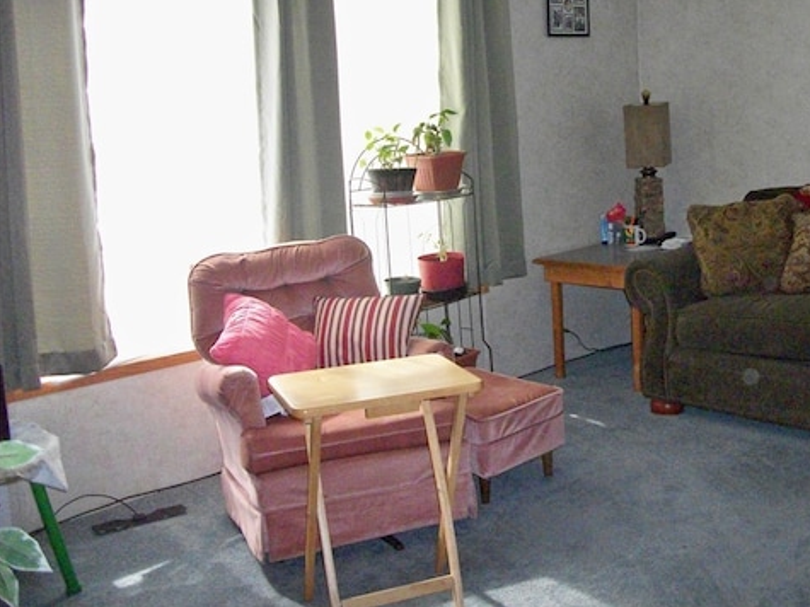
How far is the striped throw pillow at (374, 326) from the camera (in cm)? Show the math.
Edge pixels: (313, 331), (416, 326)
True size: about 35.7 cm
Size in the image = sqrt((416 - 313)^2 + (331 - 326)^2) = 103 px
Focal length: about 1120 px
Distance = focal length * true size / size in the image = 1120 * 35.7 / 103 = 388.2 cm
